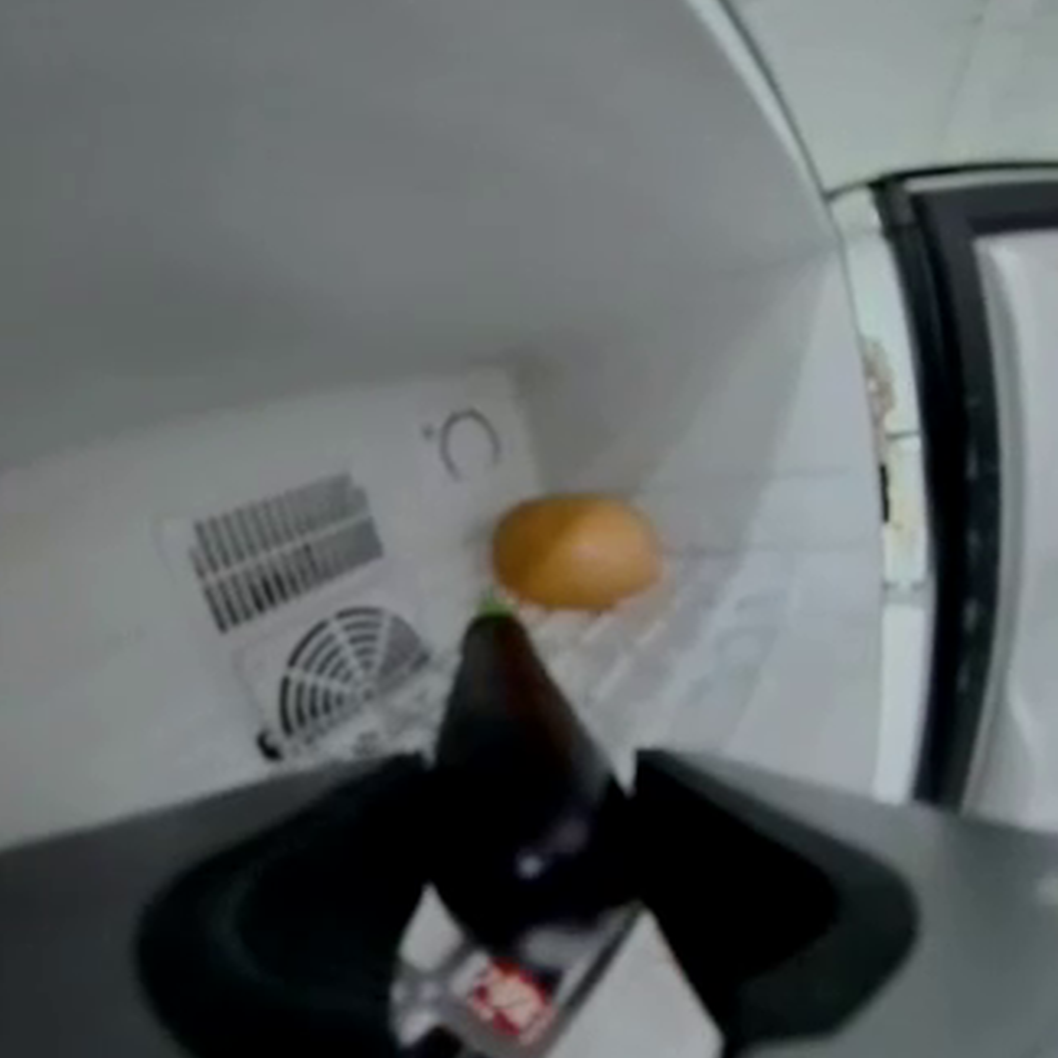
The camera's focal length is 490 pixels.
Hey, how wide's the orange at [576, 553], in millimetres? 57 mm.
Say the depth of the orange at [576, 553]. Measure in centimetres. 22.8 cm.
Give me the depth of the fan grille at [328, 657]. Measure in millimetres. 205 mm.
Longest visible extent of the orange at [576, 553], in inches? 3.3 in.
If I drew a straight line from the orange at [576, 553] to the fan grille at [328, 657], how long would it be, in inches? 4.8 in.
